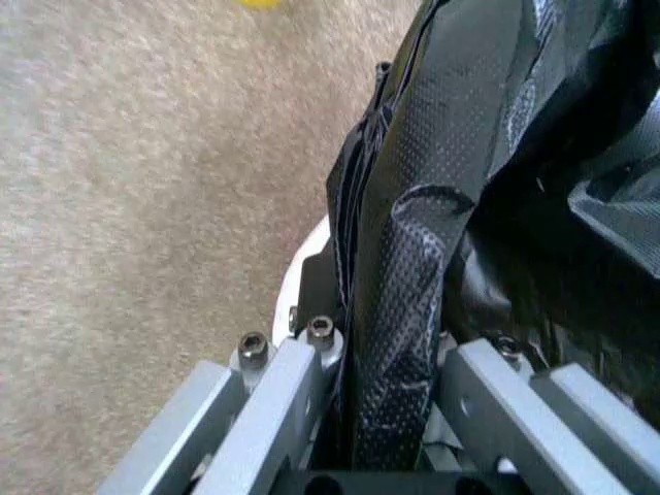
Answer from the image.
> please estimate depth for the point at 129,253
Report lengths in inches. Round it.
10
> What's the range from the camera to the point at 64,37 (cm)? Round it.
24
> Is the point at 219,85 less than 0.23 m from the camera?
No
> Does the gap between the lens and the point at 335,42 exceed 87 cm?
No
